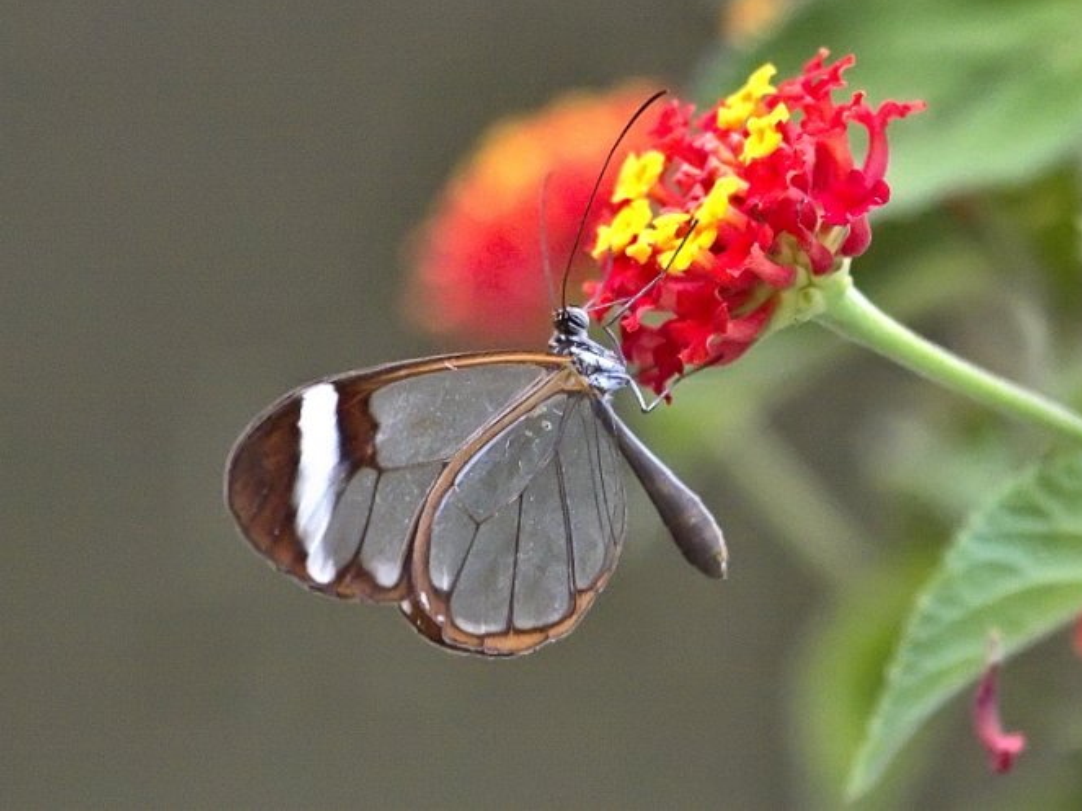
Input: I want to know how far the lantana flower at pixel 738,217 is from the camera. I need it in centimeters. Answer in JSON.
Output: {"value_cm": 17.6}
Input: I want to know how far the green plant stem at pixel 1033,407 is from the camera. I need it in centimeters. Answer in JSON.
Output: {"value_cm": 18.0}
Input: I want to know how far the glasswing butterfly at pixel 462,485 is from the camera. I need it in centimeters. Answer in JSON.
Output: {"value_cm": 20.8}
